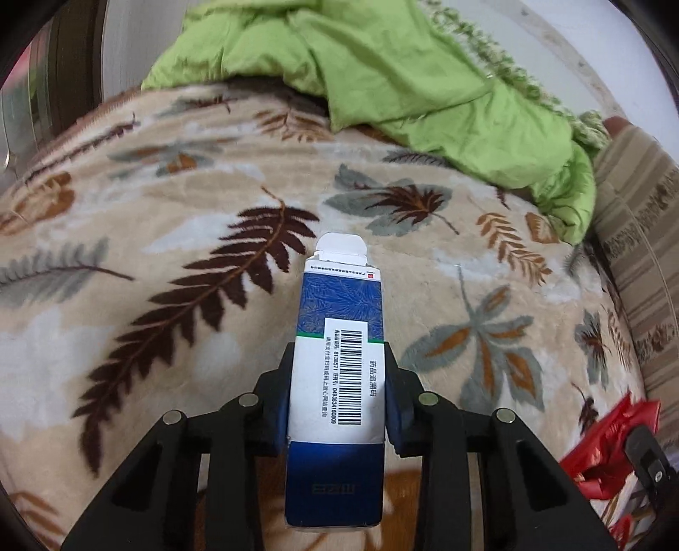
**Where in the image can you see a leaf-patterned blanket?**
(191, 221)

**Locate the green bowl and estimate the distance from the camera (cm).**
This photo doesn't show any green bowl.

**how far between point (267, 68) and point (296, 358)**
41 centimetres or so.

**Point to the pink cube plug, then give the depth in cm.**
I can't see the pink cube plug here.

